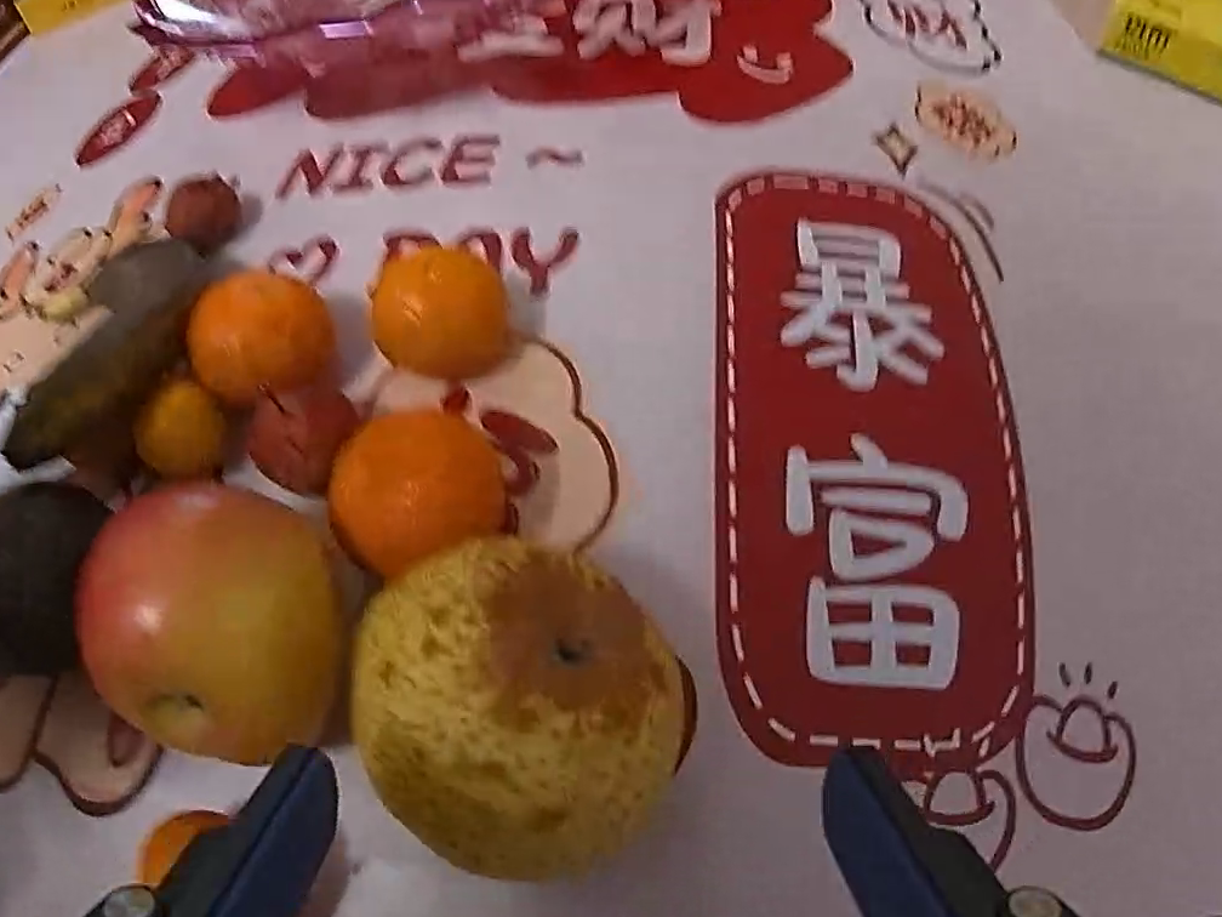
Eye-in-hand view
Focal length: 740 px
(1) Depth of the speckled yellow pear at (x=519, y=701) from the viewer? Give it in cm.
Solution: roughly 12.5 centimeters
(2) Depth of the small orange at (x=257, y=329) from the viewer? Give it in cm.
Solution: roughly 19.2 centimeters
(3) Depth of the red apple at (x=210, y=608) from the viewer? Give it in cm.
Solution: roughly 13.7 centimeters
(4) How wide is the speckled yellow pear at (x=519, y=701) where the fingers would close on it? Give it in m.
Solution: roughly 0.063 meters
